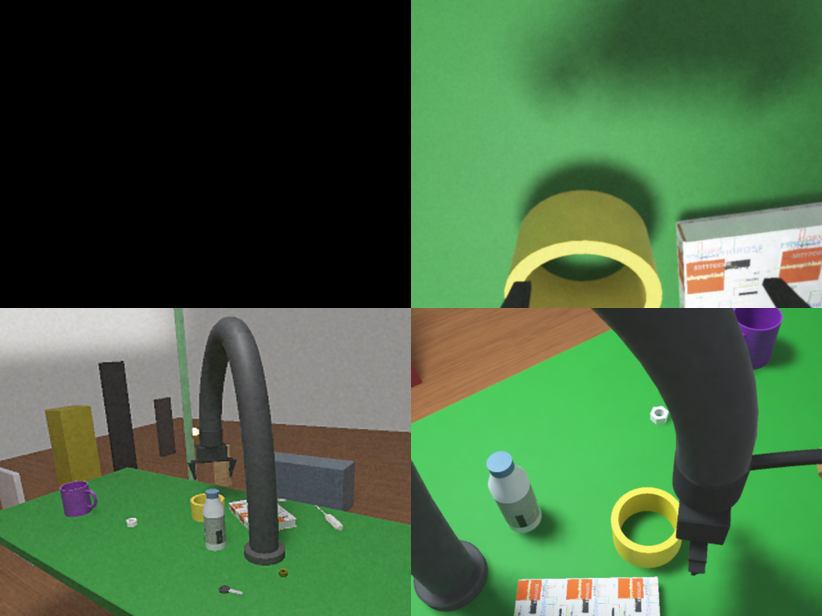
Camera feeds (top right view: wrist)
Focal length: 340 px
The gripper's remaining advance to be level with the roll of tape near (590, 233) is 2 inches.
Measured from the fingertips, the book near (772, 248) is 5 inches away.
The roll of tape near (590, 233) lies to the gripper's left.
